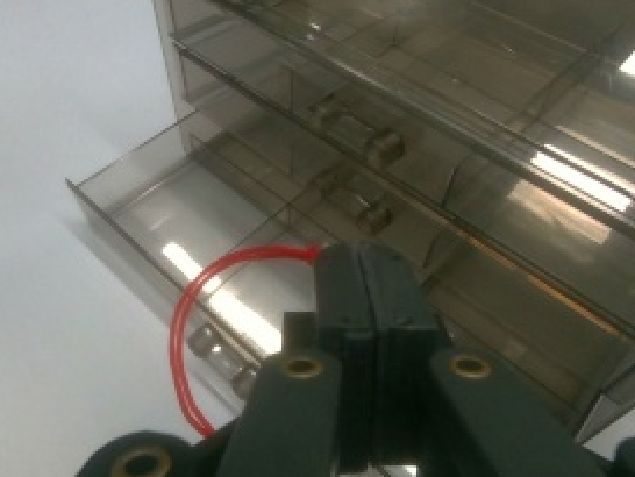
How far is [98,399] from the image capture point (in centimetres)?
19.7

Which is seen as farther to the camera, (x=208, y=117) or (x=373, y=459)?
(x=208, y=117)

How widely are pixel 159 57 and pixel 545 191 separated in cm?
28.9

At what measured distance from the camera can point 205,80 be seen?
0.23 meters

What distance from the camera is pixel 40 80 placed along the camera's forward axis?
0.32 m

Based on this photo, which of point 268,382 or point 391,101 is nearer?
point 268,382

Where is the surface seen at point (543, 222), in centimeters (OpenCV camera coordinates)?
(6.5, -0.5, 14.7)

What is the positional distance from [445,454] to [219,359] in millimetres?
151

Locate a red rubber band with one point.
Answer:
(191,345)

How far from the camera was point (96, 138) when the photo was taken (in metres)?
0.29

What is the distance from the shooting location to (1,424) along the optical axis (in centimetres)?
19.0

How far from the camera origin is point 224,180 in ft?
0.88

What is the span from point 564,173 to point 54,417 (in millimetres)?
198

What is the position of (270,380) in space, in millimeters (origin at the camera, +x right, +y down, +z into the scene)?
(-6, 20, 69)

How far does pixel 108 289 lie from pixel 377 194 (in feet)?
0.43

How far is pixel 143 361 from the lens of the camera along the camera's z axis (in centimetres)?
20.8

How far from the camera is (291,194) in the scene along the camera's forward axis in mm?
251

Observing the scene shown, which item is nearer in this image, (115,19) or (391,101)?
(391,101)
